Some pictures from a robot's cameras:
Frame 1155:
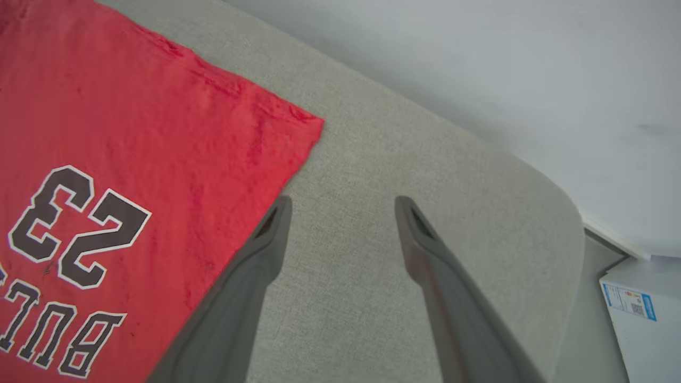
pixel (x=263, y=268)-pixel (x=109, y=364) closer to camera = Pixel (x=263, y=268).
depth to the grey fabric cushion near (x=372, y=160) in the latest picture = 28.0 cm.
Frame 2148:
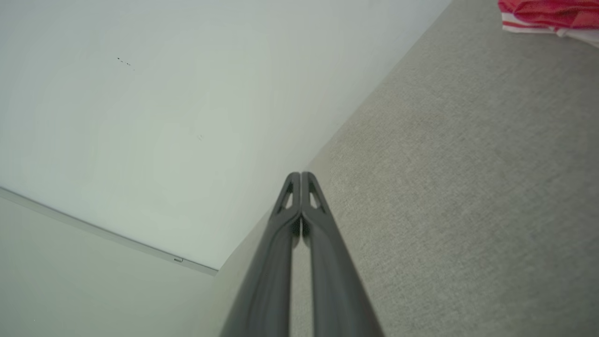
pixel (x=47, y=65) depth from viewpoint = 59.4 cm.
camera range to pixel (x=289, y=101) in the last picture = 63.9 cm.
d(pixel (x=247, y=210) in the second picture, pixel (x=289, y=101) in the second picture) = 46.6 cm.
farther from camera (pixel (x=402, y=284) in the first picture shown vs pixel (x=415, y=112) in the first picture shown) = Pixel (x=415, y=112) in the first picture shown.
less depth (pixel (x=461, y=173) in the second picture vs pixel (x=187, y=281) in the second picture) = Pixel (x=461, y=173) in the second picture.
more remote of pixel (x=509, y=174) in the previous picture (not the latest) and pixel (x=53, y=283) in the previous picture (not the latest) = Pixel (x=509, y=174) in the previous picture (not the latest).
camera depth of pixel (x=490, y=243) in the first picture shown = 29.2 cm.
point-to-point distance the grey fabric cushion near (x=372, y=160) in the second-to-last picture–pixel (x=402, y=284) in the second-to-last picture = 13.2 cm.
